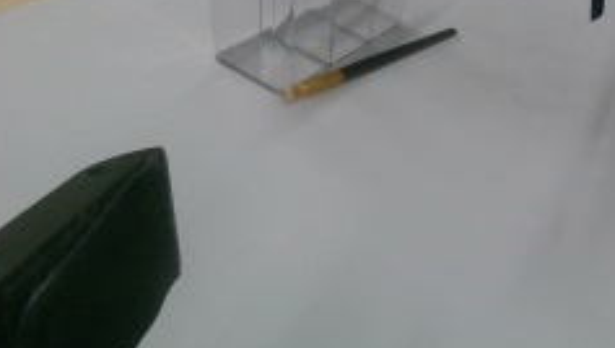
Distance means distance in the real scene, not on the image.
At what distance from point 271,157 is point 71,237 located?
0.221 metres

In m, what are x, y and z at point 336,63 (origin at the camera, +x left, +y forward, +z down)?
(-0.019, 0.346, -0.069)

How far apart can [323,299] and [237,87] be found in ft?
0.487

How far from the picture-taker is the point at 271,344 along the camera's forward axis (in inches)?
8.49

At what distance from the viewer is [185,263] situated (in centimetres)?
24.0

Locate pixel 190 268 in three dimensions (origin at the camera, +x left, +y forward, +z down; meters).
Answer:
(0.045, 0.239, 0.038)

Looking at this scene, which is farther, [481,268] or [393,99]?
[393,99]

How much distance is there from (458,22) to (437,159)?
0.156 metres

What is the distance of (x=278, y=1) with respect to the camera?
28.3 centimetres

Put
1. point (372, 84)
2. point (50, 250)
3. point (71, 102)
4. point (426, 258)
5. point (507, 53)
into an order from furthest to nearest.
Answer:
point (507, 53) → point (372, 84) → point (71, 102) → point (426, 258) → point (50, 250)

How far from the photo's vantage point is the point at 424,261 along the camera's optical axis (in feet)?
0.798

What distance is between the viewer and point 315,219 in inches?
10.19

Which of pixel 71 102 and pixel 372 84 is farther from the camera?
pixel 372 84

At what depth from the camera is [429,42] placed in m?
0.369

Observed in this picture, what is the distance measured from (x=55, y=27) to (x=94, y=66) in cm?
5.2

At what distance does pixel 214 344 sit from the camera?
0.216 meters

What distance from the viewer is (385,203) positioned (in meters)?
0.267

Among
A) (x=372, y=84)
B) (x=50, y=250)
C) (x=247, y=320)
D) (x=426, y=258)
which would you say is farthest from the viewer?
(x=372, y=84)

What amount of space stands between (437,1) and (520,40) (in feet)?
0.246

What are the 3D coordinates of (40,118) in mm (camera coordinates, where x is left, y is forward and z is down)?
(132, 301, -29)

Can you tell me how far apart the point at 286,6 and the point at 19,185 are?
5.79 inches

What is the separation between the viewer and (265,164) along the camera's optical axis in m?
0.283

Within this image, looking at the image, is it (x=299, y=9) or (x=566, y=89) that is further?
(x=566, y=89)
